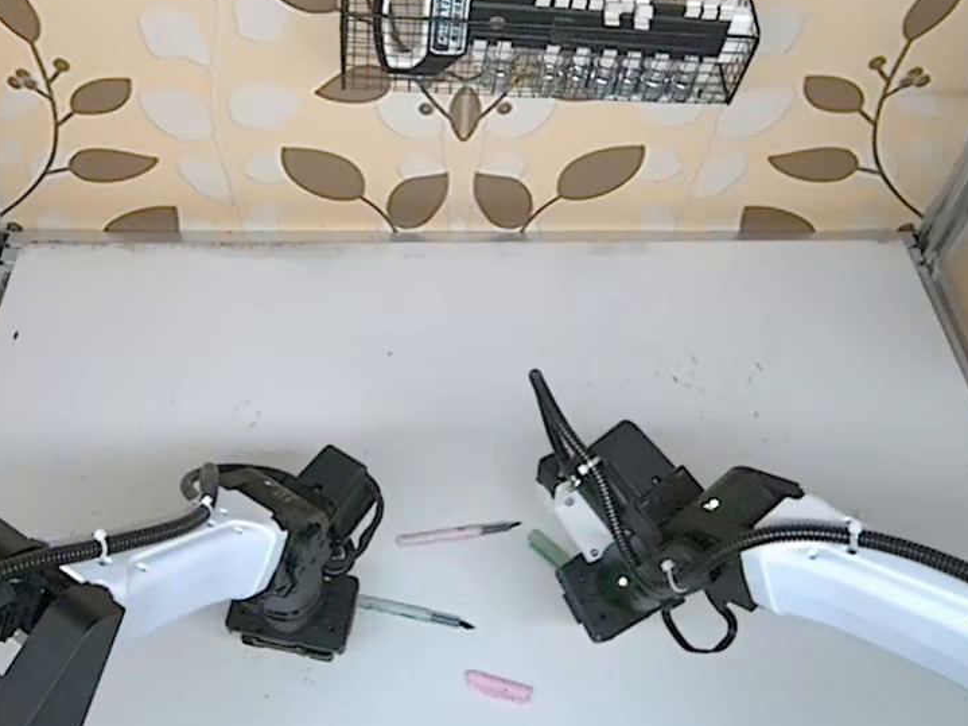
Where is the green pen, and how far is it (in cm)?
(408, 612), 91.3 cm
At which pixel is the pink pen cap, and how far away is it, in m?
(475, 682), 0.877 m
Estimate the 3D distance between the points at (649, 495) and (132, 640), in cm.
35.1
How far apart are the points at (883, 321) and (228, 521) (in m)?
0.860
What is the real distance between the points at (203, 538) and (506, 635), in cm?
40.4
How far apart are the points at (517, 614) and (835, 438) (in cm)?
40.2
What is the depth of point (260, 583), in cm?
64.6
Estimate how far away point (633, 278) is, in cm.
121.4
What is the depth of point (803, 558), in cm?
56.7
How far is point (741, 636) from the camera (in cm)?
68.9
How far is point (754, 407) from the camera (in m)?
1.074
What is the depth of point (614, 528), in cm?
68.3
